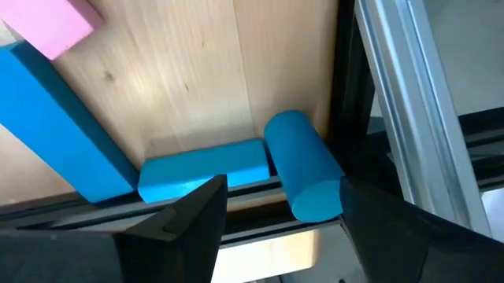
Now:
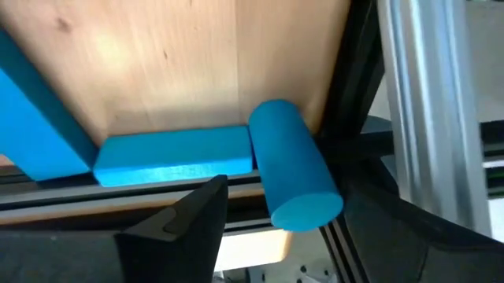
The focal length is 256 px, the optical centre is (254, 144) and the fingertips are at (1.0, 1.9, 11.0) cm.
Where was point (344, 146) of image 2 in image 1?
[352, 148]
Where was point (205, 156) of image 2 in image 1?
[227, 167]
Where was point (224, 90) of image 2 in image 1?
[238, 109]
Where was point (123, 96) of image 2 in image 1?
[155, 125]
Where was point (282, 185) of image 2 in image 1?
[297, 181]
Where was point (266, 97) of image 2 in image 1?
[276, 110]
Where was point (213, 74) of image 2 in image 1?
[227, 97]
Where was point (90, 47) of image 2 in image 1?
[128, 89]
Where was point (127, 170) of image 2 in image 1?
[165, 186]
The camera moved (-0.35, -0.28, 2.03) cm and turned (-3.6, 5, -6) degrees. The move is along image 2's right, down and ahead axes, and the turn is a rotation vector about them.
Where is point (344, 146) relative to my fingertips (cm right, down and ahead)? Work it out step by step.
In image 1: (352, 148)
Lens distortion: small
Corrected for the turn = (352, 148) rotated by (3.6, -5, 6) degrees = (327, 141)
Shift in x = 327 - 344 = -17 px
Pixels from centre = 327 - 254 = 73 px
Depth = (focal length * move right - pixels from centre * move ahead) / shift = (256 * (-0.35) - 73 * 2.03) / (-17) = (-89.6 - 148.19) / (-17) = -237.79 / (-17) = 14.0 cm
Right of the camera = (x - centre x) * depth / focal length = (344 - 254) * 14.0 / 256 = 4.9 cm
Down from the camera = (y - centre y) * depth / focal length = (146 - 144) * 14.0 / 256 = 0.1 cm
From the fingertips = (right, down, depth) - fingertips = (4.9, 0.1, 14.0) - (1.0, 1.9, 11.0) = (3.9, -1.8, 3.0) cm
Between the fingers? no
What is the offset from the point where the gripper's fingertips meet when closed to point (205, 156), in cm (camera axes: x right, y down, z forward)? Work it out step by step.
In image 1: (227, 167)
Lens distortion: small
Corrected for the turn = (227, 167) rotated by (3.6, -5, 6) degrees = (203, 147)
Shift in y = 147 - 156 = -9 px, too small to triangulate
Depth: about 13.0 cm
Right of the camera = (x - centre x) * depth / focal length = (205 - 254) * 13.0 / 256 = -2.5 cm
Down from the camera = (y - centre y) * depth / focal length = (156 - 144) * 13.0 / 256 = 0.6 cm
From the fingertips = (right, down, depth) - fingertips = (-2.5, 0.6, 13.0) - (1.0, 1.9, 11.0) = (-3.5, -1.3, 2.0) cm
Between the fingers? no
